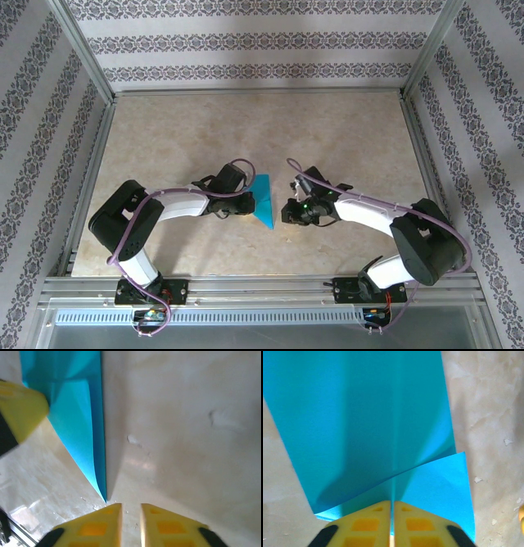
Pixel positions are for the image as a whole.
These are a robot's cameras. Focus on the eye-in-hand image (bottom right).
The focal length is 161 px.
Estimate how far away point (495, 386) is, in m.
0.135
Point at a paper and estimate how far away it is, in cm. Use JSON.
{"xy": [365, 412], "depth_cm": 8.4}
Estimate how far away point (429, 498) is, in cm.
10.9
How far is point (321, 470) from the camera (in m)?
0.077
